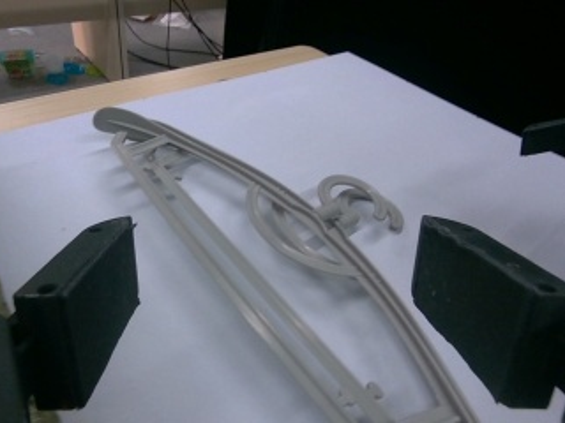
The z-distance from the camera to pixel x=456, y=378 is 10.8 inches.
In camera coordinates, pixel x=101, y=383 has a depth of 8.6 inches.
Looking at pixel x=149, y=99 and pixel x=212, y=182, what sits nearer the lens is pixel x=212, y=182.
Pixel x=507, y=152 sits 20.9 inches from the camera.
Pixel x=316, y=192 is at a depth of 15.4 inches.
